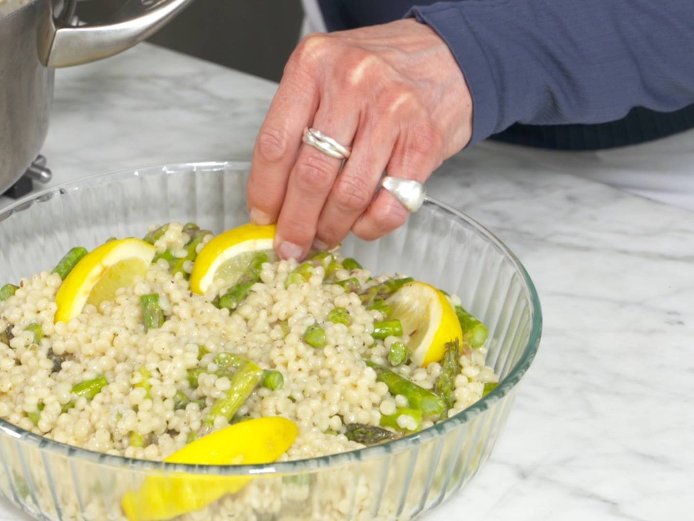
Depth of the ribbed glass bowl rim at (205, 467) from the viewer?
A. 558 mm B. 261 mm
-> A
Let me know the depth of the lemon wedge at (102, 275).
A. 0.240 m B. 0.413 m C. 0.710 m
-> C
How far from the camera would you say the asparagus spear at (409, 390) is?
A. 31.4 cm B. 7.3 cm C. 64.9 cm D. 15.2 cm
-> C
